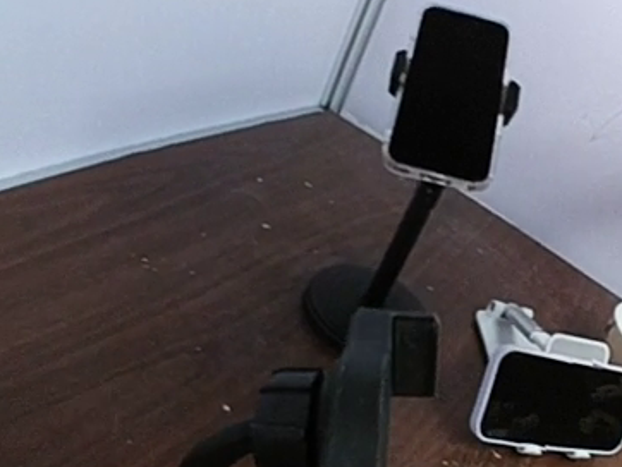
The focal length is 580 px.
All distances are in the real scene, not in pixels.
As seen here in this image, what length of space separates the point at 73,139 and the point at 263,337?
0.294 meters

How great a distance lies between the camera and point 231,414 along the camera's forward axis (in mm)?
368

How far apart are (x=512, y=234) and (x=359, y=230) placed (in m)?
0.242

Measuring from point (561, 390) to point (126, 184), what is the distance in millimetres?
428

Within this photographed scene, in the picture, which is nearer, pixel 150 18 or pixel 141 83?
pixel 150 18

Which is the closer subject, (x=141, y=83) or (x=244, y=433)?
(x=244, y=433)

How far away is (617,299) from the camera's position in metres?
0.673

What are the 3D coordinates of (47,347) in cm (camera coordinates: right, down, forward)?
(-17.9, 7.6, 36.0)

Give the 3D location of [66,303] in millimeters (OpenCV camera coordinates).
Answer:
(-181, 51, 399)

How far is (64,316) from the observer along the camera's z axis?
38.7 cm

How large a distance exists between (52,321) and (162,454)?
0.128 metres

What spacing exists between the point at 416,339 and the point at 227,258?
369 mm

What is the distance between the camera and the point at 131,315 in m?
0.412

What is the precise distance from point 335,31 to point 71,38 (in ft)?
1.461

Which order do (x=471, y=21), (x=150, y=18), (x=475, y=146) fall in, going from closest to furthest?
1. (x=475, y=146)
2. (x=471, y=21)
3. (x=150, y=18)

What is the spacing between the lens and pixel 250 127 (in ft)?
2.395

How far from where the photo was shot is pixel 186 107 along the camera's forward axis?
0.671 meters

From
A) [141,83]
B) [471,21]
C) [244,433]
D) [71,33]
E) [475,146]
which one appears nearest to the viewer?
[244,433]

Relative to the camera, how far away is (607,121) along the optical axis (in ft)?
2.250

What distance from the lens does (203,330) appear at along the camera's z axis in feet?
1.391

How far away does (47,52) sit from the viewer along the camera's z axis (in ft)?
1.546

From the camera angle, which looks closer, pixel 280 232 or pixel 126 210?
pixel 126 210

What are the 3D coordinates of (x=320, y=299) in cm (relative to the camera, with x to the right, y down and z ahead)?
(0.8, 5.5, 47.5)
